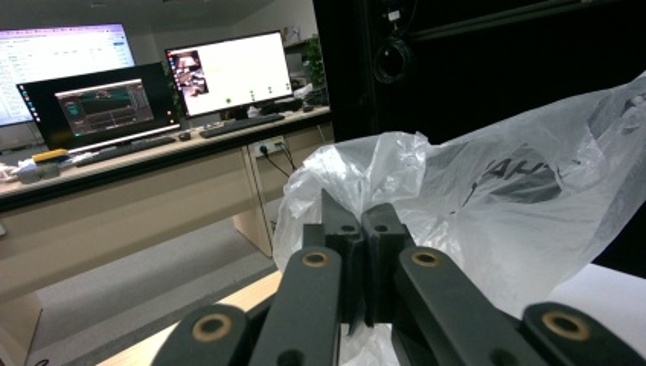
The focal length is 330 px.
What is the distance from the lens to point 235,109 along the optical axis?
6.020 feet

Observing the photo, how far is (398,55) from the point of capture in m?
1.296

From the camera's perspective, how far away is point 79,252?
1.389m

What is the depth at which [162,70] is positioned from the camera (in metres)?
1.690

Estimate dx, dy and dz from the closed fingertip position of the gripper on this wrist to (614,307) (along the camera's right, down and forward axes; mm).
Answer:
(336, 139, 275)

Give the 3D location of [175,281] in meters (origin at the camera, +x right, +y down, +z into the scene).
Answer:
(-0.823, 0.549, 1.847)

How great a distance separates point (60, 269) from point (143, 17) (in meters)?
3.644

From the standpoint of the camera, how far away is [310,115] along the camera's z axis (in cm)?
157.4

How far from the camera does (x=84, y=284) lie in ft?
6.397

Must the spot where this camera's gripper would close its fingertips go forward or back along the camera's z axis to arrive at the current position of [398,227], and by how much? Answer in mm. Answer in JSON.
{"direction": "back", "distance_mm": 30}

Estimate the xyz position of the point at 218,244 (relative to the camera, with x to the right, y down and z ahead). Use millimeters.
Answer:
(-689, 405, 2186)

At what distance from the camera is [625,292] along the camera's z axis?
1.341 feet

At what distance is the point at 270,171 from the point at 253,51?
651 mm

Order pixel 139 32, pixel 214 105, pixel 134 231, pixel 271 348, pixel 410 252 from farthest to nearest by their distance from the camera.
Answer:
pixel 139 32 > pixel 214 105 > pixel 134 231 > pixel 410 252 > pixel 271 348

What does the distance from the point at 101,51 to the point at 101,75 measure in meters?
2.677

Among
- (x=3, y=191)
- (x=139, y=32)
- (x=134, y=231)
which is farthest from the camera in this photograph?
(x=139, y=32)

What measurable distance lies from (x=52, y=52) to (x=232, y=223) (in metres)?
2.825

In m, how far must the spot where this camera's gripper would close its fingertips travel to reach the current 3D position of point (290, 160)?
1.683

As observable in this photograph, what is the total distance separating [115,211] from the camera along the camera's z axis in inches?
56.26

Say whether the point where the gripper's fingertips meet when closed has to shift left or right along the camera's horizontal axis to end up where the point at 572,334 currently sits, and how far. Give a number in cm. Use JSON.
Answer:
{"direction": "right", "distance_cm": 3.1}

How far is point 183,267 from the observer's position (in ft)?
6.477

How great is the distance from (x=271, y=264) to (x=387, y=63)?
1223 millimetres

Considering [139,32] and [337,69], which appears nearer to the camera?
[337,69]

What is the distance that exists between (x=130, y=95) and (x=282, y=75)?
0.783 metres

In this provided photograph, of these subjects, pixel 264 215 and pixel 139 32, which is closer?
pixel 264 215

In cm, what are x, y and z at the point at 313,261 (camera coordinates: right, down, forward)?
(-0.2, 1.7, 7.4)

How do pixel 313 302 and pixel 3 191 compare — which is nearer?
pixel 313 302
